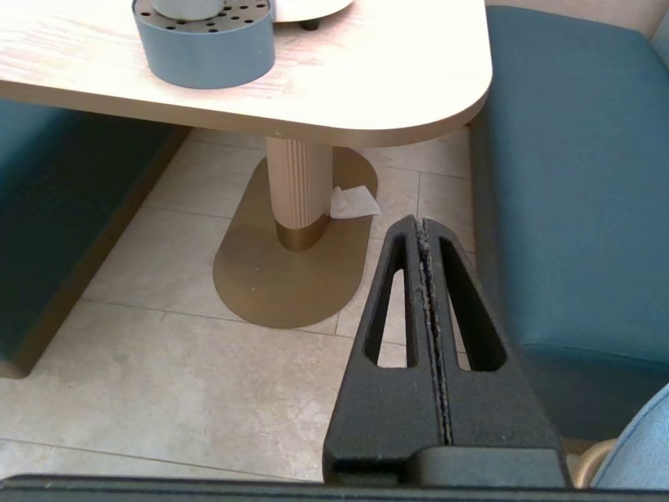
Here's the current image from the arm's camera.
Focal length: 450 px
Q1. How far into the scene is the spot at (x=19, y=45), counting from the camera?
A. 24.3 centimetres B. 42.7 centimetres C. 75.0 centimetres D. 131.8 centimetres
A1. B

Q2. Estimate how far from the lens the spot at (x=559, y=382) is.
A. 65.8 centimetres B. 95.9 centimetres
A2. A

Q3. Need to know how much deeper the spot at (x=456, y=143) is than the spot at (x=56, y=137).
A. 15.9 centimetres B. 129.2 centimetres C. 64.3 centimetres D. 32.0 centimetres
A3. C

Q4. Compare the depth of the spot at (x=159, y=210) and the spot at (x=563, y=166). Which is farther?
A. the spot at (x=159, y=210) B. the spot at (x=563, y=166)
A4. A

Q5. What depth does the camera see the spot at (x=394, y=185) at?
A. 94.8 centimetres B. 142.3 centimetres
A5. B

